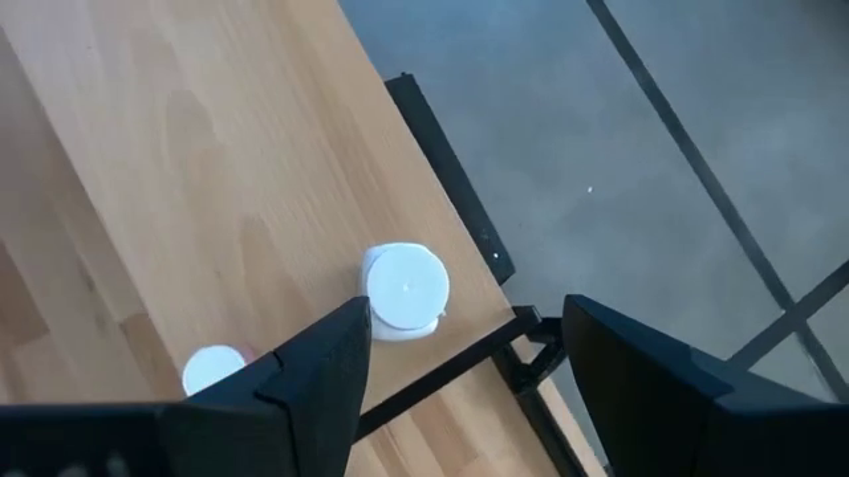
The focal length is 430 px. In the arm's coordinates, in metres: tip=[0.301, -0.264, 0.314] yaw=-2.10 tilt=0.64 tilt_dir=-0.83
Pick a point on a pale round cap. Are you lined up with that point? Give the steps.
Pale round cap: pixel (407, 273)
Spot straight below the gripper: (414, 328)
Gap right in the image ≈ -0.004 m
Gap up in the image ≈ 0.024 m
Image right, in the arm's axes = (cos(yaw), sin(yaw)) = (cos(-2.10), sin(-2.10)) = (-0.505, -0.863)
Image up, in the arm's axes = (-sin(yaw), cos(yaw)) = (0.863, -0.505)
Move = gap right × image right + gap up × image up = -0.004 × (-0.505, -0.863) + 0.024 × (0.863, -0.505) = (0.023, -0.009) m
Goal = tip + move = (0.301, -0.264) + (0.023, -0.009) = (0.324, -0.273) m
Distance to move = √(0.023² + (-0.009)²) = 0.025 m
Lined up (within 0.02 m)? 0.025 ≥ 0.02, so no
